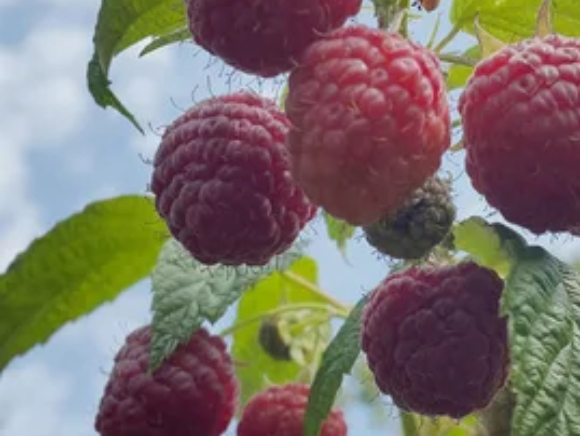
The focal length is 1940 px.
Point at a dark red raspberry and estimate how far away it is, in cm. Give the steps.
Position in the image: (365, 121)
Edge pixels: (352, 223), (378, 29)
Size in pixels = sqrt((378 - 352)^2 + (223 - 29)^2) = 196 px
Real size ≈ 2.1 cm
Distance from the camera = focal length * real size / size in pixels = 1940 * 2.1 / 196 = 20.8 cm
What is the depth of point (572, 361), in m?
0.20
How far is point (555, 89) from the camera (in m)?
0.21
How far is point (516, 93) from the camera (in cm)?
21.1
